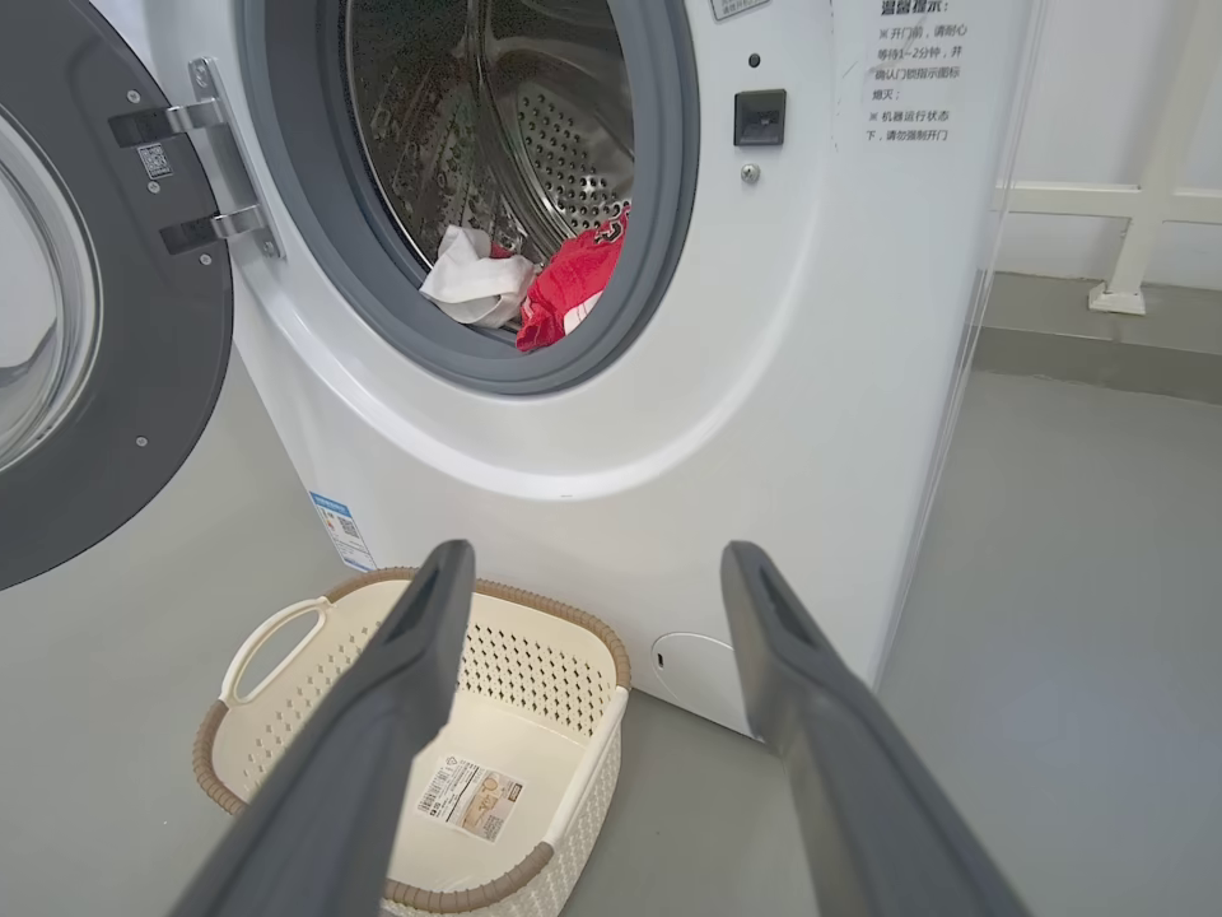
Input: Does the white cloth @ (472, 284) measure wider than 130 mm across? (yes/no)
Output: no
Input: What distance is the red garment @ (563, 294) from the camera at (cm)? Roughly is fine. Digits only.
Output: 43
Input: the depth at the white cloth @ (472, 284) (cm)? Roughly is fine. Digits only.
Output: 47
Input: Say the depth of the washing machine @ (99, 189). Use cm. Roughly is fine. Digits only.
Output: 39
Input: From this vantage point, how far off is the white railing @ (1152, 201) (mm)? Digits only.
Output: 719
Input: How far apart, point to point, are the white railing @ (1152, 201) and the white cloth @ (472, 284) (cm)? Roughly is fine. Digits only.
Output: 82
